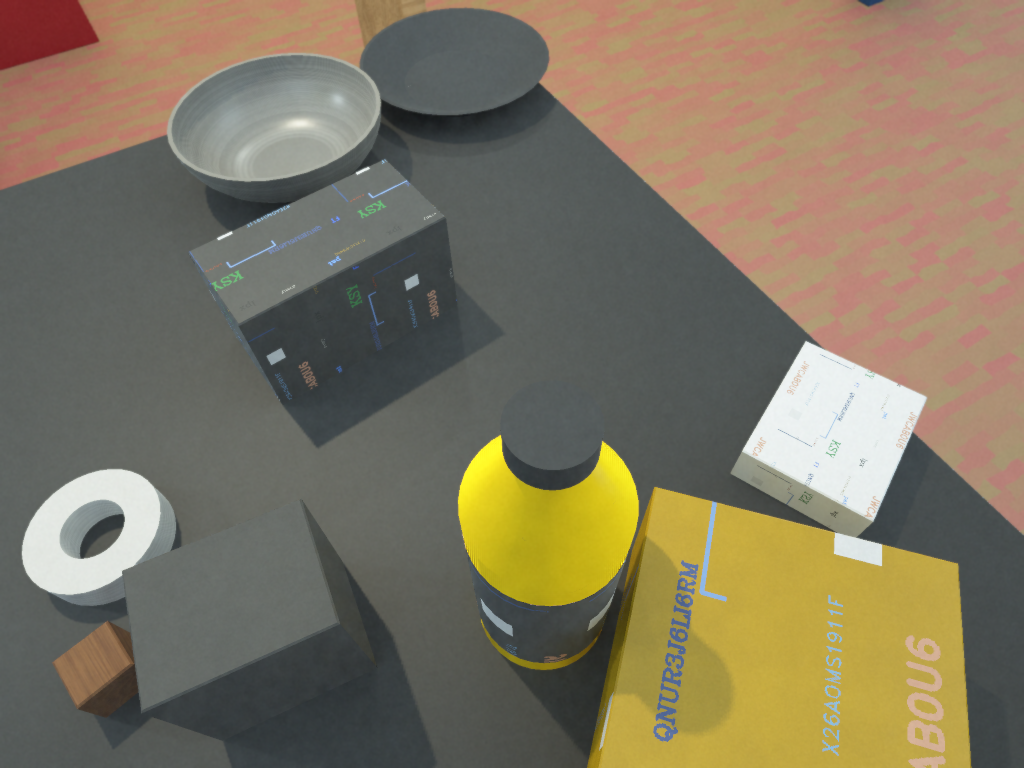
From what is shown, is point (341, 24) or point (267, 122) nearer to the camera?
point (267, 122)

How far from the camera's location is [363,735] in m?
0.31

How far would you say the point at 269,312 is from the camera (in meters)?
0.35

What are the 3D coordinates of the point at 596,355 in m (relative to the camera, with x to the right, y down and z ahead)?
(0.053, -0.018, 0.427)

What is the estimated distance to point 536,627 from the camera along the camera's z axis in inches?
10.32

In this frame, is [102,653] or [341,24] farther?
[341,24]

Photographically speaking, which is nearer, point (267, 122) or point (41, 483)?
point (41, 483)

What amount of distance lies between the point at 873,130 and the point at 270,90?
178.7cm

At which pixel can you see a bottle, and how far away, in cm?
(547, 526), 21.1 cm

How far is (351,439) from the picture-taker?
0.40 m

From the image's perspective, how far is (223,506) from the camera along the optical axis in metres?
0.38

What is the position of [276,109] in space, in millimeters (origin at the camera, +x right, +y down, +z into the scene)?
(-190, -222, 553)

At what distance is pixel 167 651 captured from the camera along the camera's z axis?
0.26 m

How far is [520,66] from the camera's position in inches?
23.19

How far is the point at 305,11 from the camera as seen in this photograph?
223.5 centimetres

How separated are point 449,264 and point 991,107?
2.10 meters

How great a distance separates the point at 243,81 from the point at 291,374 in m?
0.28

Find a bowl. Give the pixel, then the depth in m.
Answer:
(276, 126), 0.553 m

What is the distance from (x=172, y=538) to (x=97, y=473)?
0.05 meters
